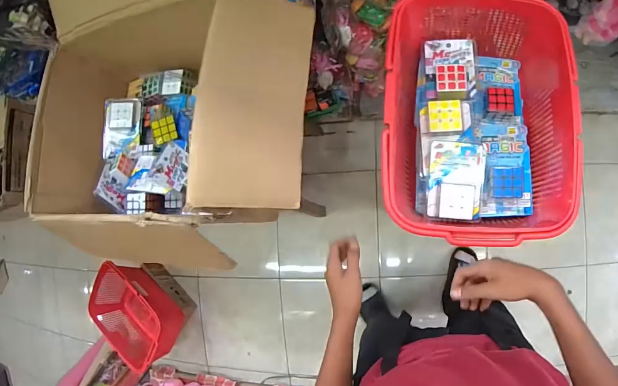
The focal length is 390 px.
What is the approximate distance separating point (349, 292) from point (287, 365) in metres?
1.08

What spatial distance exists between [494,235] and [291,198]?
295 mm

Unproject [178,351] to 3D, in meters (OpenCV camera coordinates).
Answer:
(-0.664, 0.716, 1.658)

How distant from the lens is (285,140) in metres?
0.54

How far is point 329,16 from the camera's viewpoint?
1102mm

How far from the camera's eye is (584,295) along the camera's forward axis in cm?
113.0

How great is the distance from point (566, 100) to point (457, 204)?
248mm

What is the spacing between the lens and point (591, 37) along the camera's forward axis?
0.89m

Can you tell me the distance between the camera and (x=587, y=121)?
119.4cm

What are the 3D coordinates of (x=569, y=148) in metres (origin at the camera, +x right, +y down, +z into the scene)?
(0.374, -0.072, 0.468)

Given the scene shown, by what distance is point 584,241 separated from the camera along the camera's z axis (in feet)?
3.79

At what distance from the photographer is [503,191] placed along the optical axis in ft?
1.89

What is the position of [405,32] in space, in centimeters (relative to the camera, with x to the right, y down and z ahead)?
(14.3, -26.4, 57.8)

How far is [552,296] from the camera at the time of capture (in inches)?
15.15

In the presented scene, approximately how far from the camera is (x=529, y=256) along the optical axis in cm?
118.0
